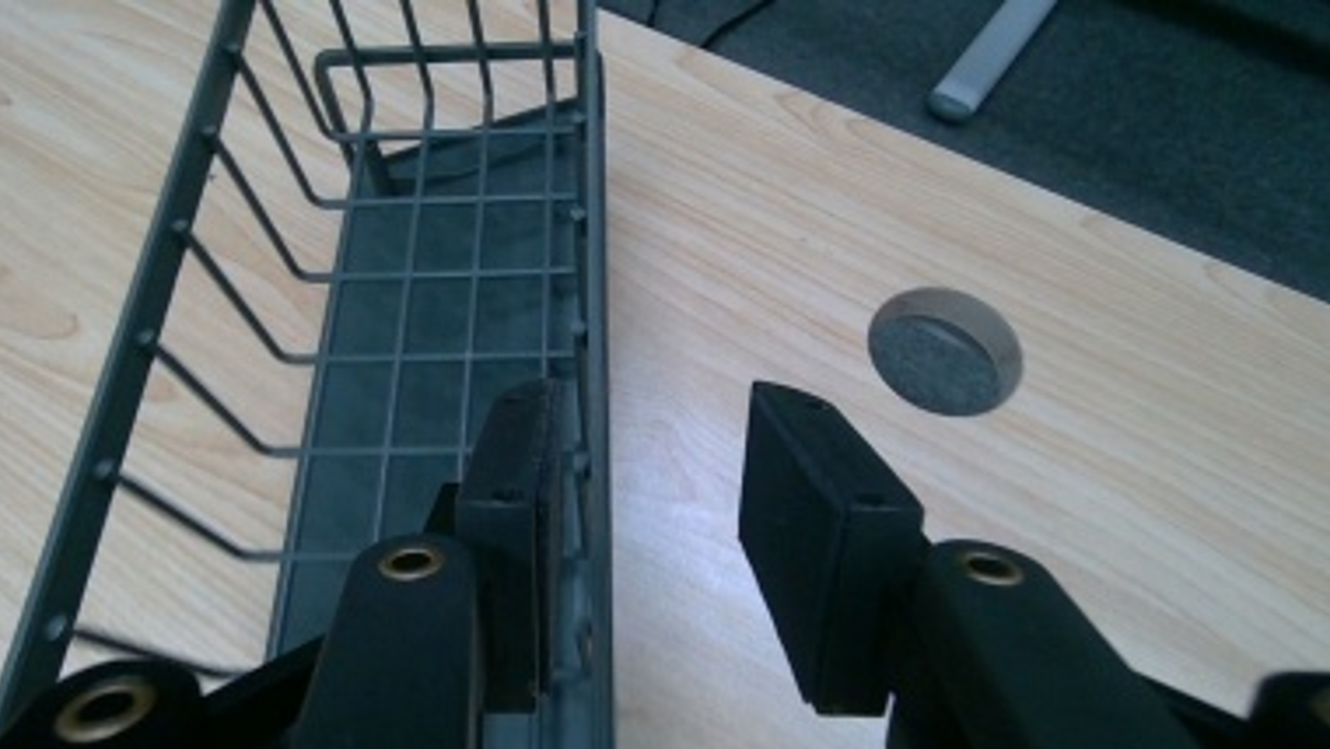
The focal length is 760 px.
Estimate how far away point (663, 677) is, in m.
0.209
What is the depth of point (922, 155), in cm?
28.8
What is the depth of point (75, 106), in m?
0.312
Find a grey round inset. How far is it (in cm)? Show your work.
Position in the image: (943, 341)
Edge pixels: (881, 308), (1009, 393)
Apparent size = sqrt((1009 - 881)^2 + (393 - 308)^2) = 154 px
Actual size ≈ 5.0 cm
Depth = focal length * actual size / apparent size = 760 * 5.0 / 154 = 24.7 cm
